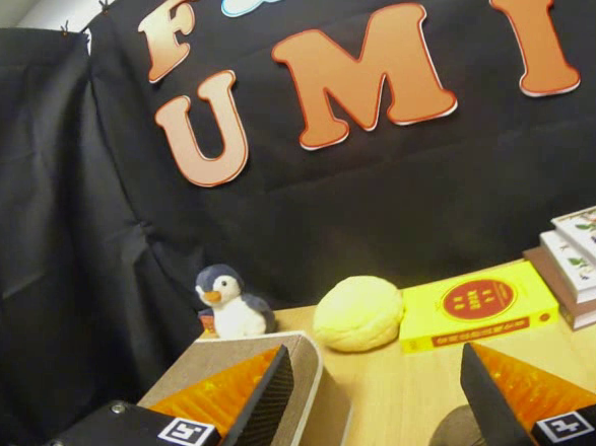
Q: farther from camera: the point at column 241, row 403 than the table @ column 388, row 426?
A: no
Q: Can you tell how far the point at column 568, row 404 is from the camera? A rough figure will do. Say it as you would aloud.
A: sixty-four millimetres
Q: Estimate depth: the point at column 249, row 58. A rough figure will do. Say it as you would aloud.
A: seven hundred sixty-three millimetres
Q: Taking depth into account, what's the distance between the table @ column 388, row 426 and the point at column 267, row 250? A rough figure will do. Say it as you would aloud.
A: six hundred fifty-six millimetres
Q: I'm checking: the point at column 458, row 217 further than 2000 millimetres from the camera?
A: no
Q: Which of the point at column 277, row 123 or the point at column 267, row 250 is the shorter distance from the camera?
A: the point at column 277, row 123
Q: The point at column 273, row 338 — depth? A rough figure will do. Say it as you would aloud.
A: four hundred two millimetres
